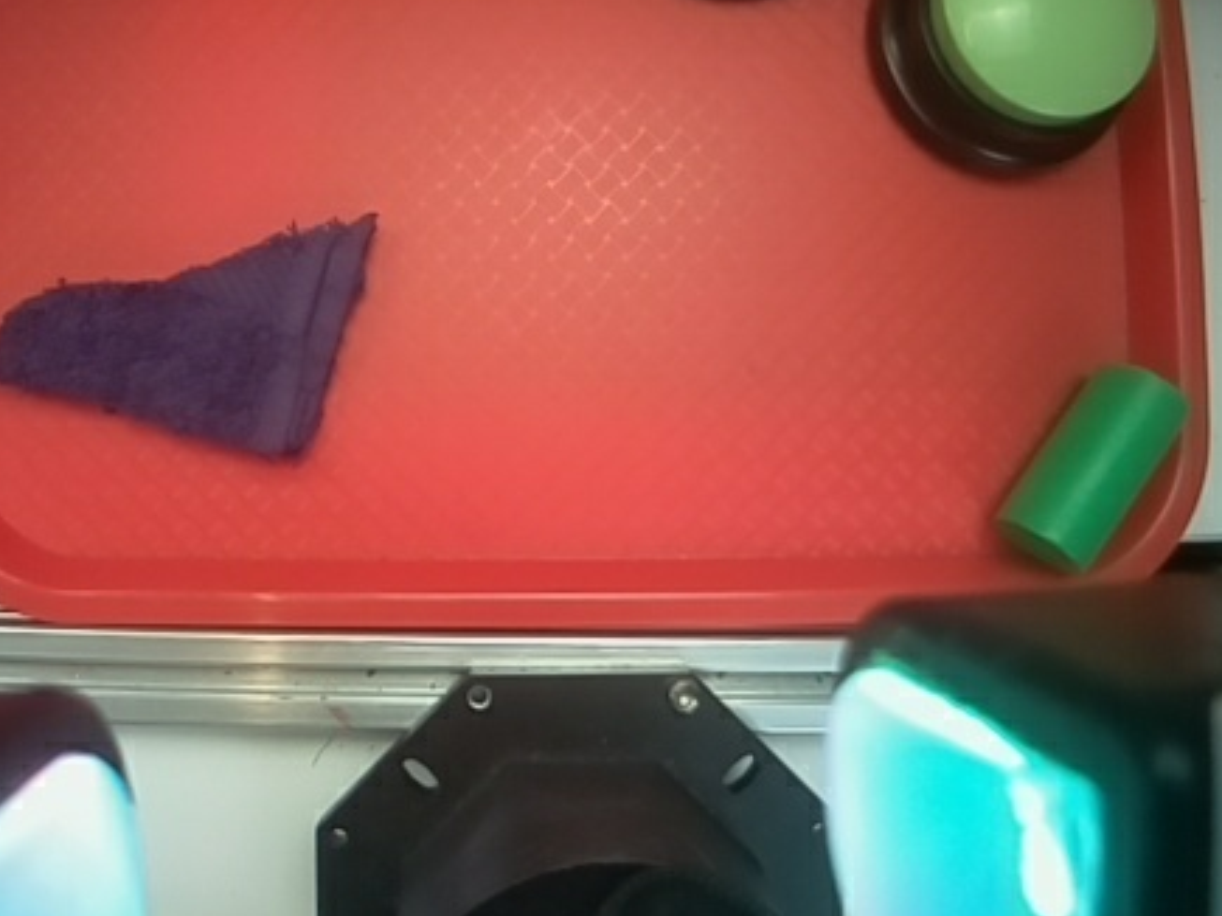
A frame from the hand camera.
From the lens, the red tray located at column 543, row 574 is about 287 mm away.
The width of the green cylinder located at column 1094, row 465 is 34 mm.
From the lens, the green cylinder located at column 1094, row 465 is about 276 mm away.
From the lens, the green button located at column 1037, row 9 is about 273 mm away.
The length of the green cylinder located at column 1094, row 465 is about 68 mm.
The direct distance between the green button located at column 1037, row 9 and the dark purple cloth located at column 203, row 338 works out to 274 mm.
